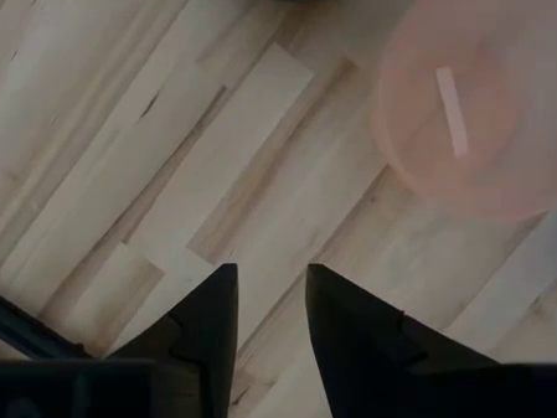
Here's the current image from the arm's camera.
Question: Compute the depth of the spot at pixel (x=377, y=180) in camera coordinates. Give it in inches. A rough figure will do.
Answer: 14 inches

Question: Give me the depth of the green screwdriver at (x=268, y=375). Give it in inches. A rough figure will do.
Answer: not visible

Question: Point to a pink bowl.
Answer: (x=498, y=102)

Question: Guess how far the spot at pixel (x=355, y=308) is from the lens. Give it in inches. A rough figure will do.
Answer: 3 inches

